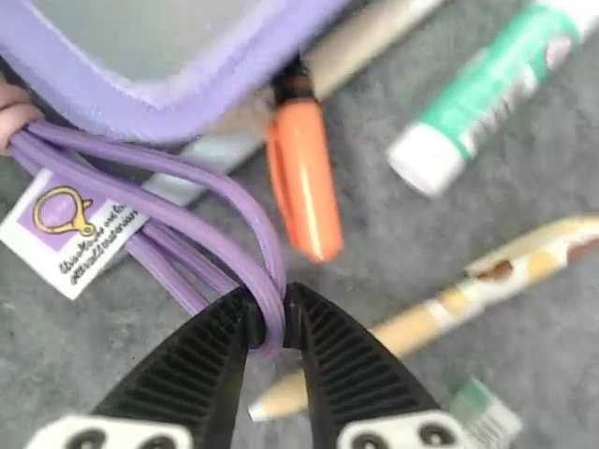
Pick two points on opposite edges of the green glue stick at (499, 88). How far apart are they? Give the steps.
Actual size ≈ 1.9 cm
Edge pixels: (470, 61), (516, 104)
Size in the image = √((516 - 470)² + (104 - 61)²) = 63 px
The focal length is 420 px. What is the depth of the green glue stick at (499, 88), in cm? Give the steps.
Depth = focal length × actual size / size in the image = 420 × 1.9 / 63 = 12.7 cm
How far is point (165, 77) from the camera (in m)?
0.13
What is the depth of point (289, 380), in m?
0.14
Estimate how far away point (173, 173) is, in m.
0.12
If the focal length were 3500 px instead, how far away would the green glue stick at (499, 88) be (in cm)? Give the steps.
Depth = focal length × actual size / size in the image = 3500 × 1.9 / 63 = 105.6 cm
